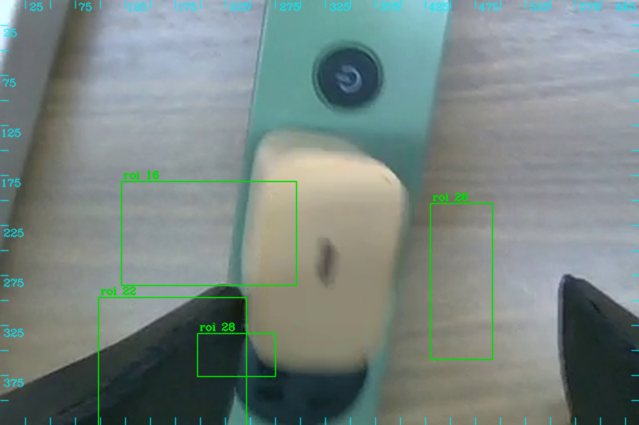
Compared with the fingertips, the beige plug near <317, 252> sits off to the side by 0.015 meters left.
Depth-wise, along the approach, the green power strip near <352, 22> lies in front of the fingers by 0.066 meters.
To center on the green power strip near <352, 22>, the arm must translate left.
